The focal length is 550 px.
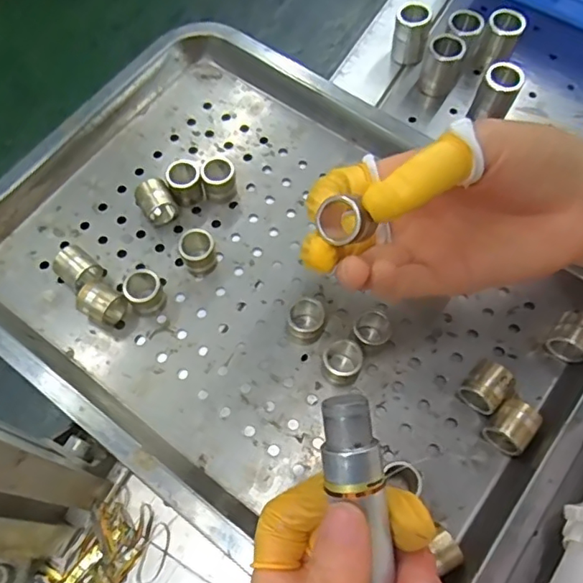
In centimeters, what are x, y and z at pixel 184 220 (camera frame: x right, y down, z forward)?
(-6.5, -4.3, 33.4)

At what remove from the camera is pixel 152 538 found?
255 mm

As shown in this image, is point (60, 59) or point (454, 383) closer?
point (454, 383)

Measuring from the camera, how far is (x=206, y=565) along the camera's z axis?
0.25m

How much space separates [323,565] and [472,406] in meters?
0.15

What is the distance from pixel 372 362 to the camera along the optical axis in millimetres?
296

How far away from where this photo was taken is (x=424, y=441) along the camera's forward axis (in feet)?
0.92

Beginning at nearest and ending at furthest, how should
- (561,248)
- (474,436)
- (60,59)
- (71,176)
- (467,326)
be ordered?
(561,248) < (474,436) < (467,326) < (71,176) < (60,59)

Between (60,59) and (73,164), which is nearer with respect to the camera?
(73,164)

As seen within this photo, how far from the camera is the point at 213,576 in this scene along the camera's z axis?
9.82 inches

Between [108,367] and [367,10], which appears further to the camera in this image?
[367,10]

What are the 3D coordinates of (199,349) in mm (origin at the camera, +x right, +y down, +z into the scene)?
(-51, 32, 299)

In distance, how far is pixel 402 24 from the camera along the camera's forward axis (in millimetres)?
373

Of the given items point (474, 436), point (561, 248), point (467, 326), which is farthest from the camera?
point (467, 326)

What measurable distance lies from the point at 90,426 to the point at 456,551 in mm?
180

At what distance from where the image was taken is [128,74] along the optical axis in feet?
1.18

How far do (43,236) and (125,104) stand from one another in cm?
10.2

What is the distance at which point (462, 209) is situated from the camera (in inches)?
10.00

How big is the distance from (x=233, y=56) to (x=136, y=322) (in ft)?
0.64

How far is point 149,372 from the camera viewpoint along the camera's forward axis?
0.959ft

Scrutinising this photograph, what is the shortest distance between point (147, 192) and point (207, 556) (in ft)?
0.67

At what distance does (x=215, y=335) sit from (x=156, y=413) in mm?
53

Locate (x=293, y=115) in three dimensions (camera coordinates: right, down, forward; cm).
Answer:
(0.1, -11.5, 36.8)
